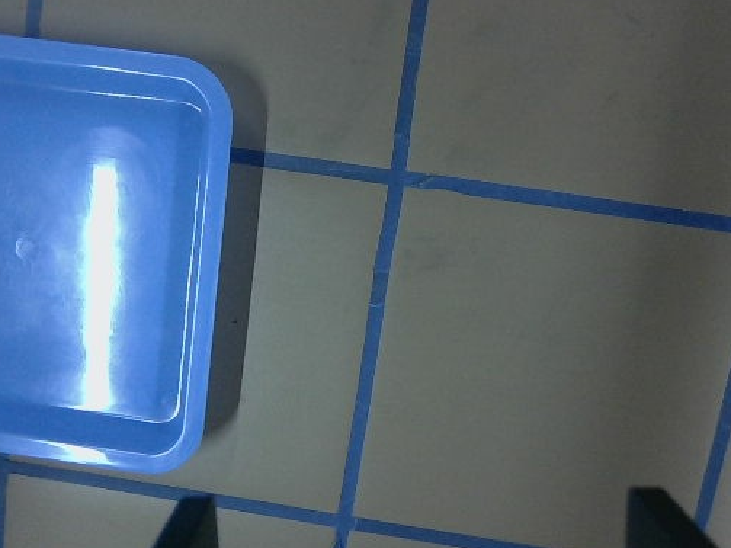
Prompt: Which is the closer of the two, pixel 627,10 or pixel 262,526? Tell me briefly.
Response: Pixel 627,10.

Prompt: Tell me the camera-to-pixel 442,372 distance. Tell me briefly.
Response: About 45.2 cm.

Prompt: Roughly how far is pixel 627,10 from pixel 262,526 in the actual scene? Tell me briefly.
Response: Looks like 41.5 cm.

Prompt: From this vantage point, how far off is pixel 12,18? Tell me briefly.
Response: I'd estimate 43.2 cm.

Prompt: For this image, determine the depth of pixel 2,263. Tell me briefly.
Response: 45.7 cm from the camera.

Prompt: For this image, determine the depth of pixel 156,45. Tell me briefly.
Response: Roughly 42.9 cm.

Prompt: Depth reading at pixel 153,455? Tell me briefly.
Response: 43.8 cm, roughly.

